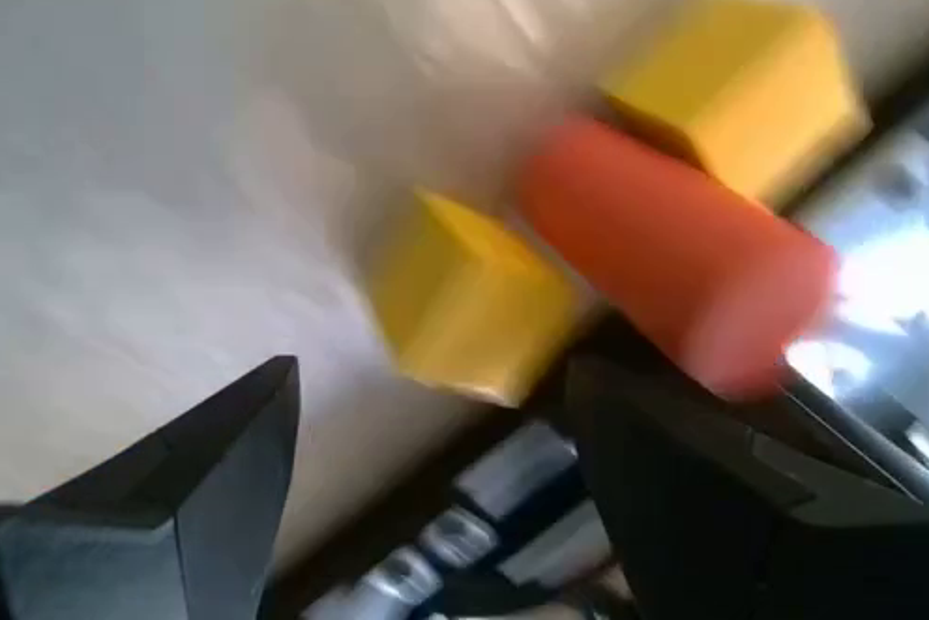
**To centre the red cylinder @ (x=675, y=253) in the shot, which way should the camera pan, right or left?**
Right.

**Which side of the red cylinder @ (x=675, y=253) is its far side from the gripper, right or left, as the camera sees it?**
Right.

